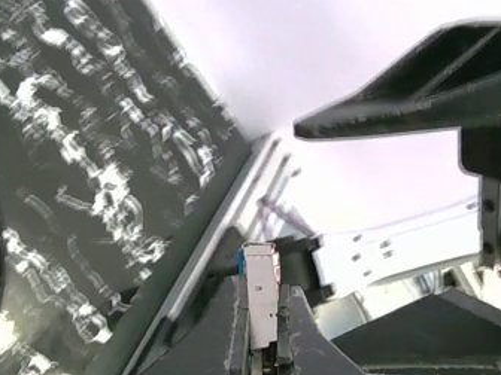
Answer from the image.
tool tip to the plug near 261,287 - 0.8 cm
